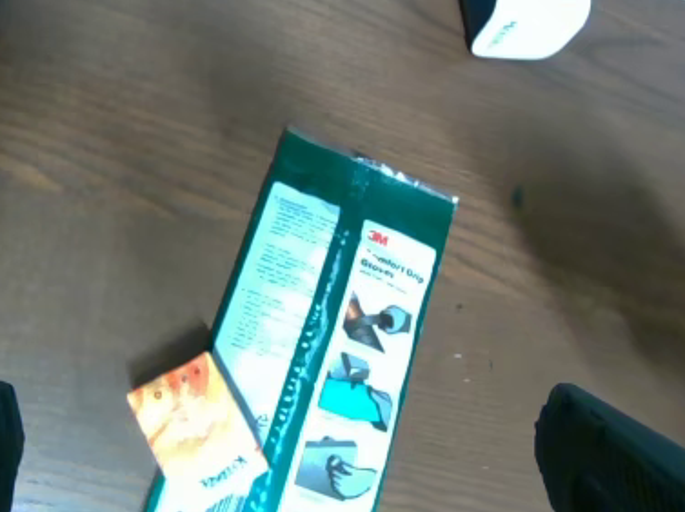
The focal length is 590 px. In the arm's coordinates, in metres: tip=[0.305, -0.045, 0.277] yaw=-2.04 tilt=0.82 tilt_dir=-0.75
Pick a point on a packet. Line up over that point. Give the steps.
Packet: at (329, 289)
Spot straight below the gripper: (141, 406)
Offset right in the image ≈ 0.120 m
Offset up in the image ≈ 0.077 m
Image right, in the arm's axes = (cos(yaw), sin(yaw)) = (cos(-2.04), sin(-2.04)) = (-0.452, -0.892)
Image up, in the arm's axes = (-sin(yaw), cos(yaw)) = (0.892, -0.452)
Move = offset right × image right + offset up × image up = 0.120 × (-0.452, -0.892) + 0.077 × (0.892, -0.452) = (0.014, -0.142) m
Target = tip + move = (0.305, -0.045) + (0.014, -0.142) = (0.319, -0.187) m
Length of the move = √(0.014² + (-0.142)²) = 0.143 m
Already lined up (within 0.02 m)? 0.143 ≥ 0.02, so no
